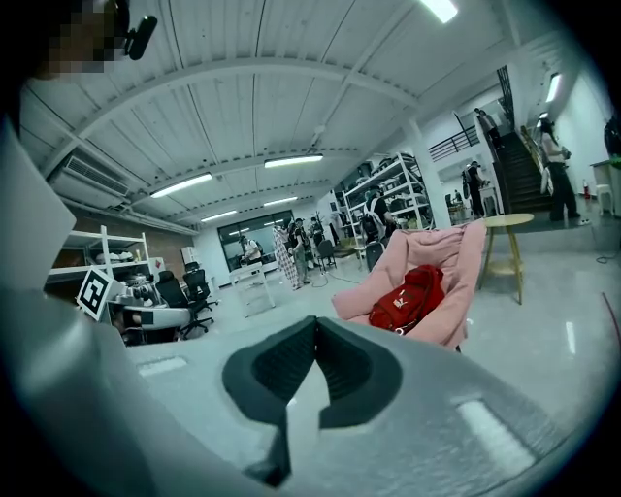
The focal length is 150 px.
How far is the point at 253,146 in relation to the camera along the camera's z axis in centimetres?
230.3

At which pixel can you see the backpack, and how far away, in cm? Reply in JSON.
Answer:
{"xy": [407, 300], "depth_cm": 65.4}

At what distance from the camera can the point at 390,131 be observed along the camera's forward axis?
8.012 feet

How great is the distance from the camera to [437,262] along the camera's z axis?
0.685 m

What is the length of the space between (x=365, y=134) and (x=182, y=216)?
5.517 metres

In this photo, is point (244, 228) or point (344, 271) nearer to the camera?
point (344, 271)

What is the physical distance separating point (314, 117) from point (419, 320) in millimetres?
2941

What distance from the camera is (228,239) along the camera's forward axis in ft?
15.617

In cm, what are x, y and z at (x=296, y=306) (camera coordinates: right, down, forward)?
(-29.3, 97.8, 235.8)

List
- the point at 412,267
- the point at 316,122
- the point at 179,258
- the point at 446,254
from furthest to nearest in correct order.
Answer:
1. the point at 179,258
2. the point at 316,122
3. the point at 412,267
4. the point at 446,254

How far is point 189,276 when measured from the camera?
2733 mm

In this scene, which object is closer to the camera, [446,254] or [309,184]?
[446,254]

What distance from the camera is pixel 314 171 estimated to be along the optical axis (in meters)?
4.196

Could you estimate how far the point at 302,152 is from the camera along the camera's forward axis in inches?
117.22

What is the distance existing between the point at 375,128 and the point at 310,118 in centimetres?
157.1

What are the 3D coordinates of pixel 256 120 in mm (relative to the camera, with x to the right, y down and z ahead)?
(-863, -1907, 1745)

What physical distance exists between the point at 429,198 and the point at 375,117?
188.1cm

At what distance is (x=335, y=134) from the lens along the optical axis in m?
2.614
